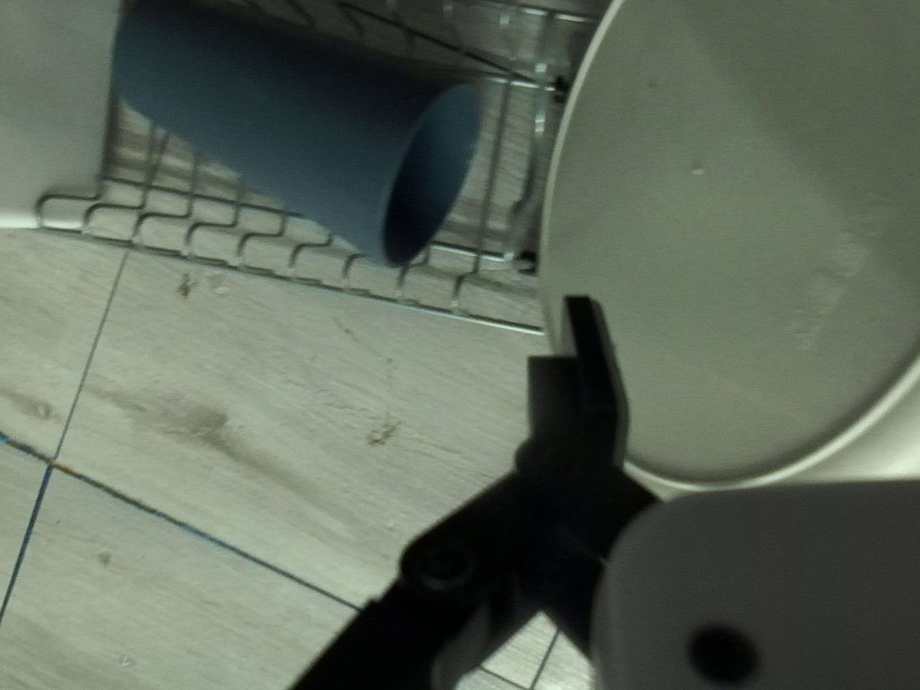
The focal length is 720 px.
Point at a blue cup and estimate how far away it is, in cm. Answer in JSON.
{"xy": [343, 129], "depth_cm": 28.2}
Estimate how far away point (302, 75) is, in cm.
29.1
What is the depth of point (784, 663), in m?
0.066
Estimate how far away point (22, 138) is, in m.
0.330
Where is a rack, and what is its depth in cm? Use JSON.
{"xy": [503, 39], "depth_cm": 37.4}
